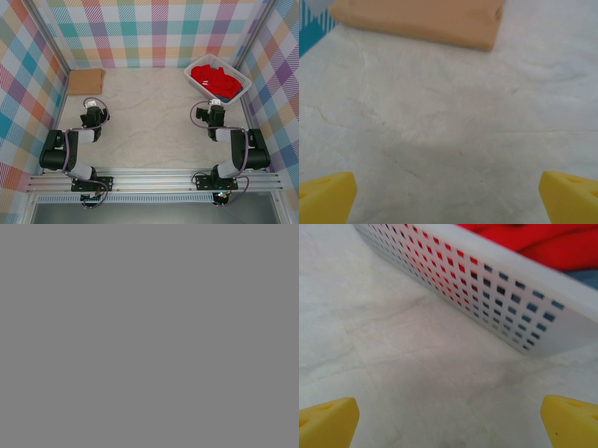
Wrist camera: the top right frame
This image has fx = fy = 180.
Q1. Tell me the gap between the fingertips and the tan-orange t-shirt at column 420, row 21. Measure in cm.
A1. 20.4

